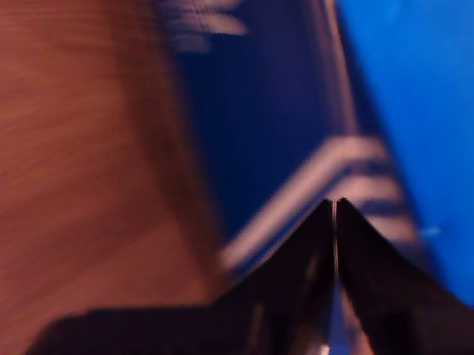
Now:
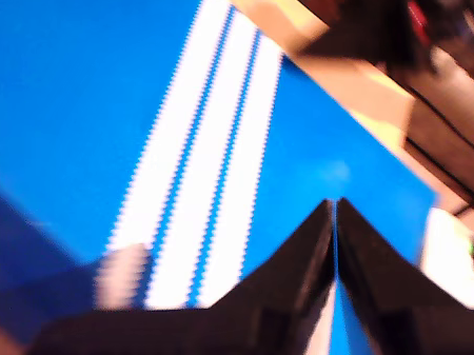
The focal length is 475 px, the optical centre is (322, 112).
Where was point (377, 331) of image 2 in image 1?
on the gripper
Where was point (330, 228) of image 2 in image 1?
on the gripper
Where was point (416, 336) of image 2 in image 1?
on the gripper
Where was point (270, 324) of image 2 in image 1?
on the gripper
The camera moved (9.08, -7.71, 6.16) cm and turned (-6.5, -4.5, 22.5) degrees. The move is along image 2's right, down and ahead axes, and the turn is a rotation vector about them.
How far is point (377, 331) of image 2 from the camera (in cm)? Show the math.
Same point in image 1: it moves with the camera, so can't triangulate
Depth by eye ≈ 7.6 cm
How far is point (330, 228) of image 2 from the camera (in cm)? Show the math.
Same point in image 1: it moves with the camera, so can't triangulate
Depth by eye ≈ 11.2 cm
